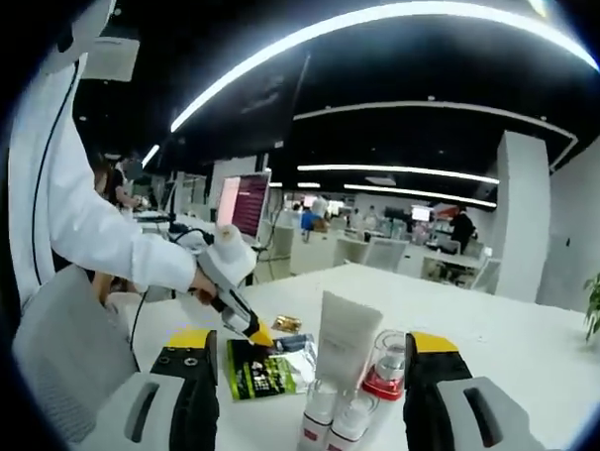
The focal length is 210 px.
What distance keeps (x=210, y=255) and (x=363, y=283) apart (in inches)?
28.19

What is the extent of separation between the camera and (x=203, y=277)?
27.0 centimetres

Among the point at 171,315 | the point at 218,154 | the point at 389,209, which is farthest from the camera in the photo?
the point at 389,209

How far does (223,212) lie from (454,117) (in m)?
3.334

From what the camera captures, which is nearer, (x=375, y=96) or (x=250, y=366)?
(x=250, y=366)

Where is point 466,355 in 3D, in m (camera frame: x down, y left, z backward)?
(0.290, -0.372, -0.287)

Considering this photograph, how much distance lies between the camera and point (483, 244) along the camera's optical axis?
2662 mm

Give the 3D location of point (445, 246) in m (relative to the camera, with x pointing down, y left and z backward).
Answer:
(0.294, -2.214, -2.637)

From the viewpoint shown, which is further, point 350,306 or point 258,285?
point 258,285

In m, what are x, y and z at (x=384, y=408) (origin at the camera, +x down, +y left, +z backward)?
(0.150, -0.067, -0.111)

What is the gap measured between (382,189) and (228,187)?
16.152ft

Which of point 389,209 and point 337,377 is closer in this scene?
point 337,377

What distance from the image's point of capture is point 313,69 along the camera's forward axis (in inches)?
84.03

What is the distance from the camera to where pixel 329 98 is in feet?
8.881

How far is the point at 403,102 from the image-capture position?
2226 millimetres

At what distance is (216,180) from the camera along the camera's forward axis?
448.4cm

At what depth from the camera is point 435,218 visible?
14.138ft

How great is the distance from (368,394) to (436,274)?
3188mm

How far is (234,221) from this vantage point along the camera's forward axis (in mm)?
804

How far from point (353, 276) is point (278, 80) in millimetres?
883

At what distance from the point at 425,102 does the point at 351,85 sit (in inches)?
39.35

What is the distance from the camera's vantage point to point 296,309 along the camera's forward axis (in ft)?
1.766

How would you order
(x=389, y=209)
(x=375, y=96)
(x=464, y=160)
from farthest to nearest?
(x=389, y=209)
(x=464, y=160)
(x=375, y=96)
